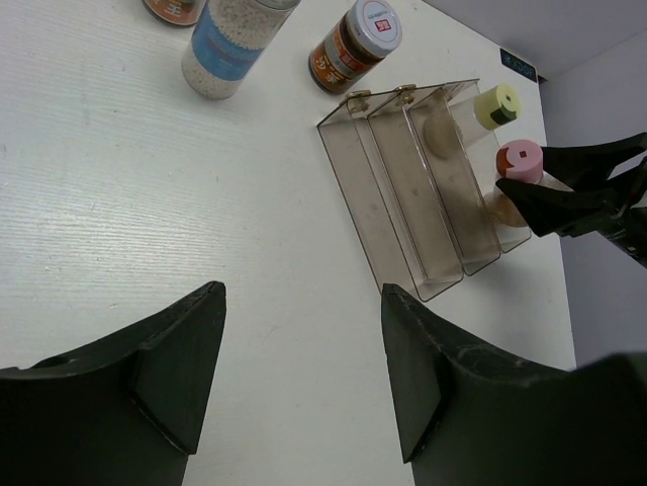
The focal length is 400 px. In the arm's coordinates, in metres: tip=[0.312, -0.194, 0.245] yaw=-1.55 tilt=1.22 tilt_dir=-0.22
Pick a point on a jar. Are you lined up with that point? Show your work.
Jar: pixel (367, 34)
Where the gripper would land if lowered vertically: (163, 324)
Offset right in the image: about 0.141 m
Offset up in the image: about 0.281 m
Image right, in the arm's axes = (cos(yaw), sin(yaw)) = (cos(-1.55), sin(-1.55)) = (0.021, -1.000)
Image up, in the arm's axes = (-sin(yaw), cos(yaw)) = (1.000, 0.021)
Move = offset right * image right + offset up * image up = 0.141 * (0.021, -1.000) + 0.281 * (1.000, 0.021) = (0.284, -0.135) m
Target = tip + move = (0.312, -0.194) + (0.284, -0.135) = (0.596, -0.329) m
Distance to move = sqrt(0.284^2 + (-0.135)^2) = 0.314 m
Lined up (within 0.02 m)? 0.314 >= 0.02, so no
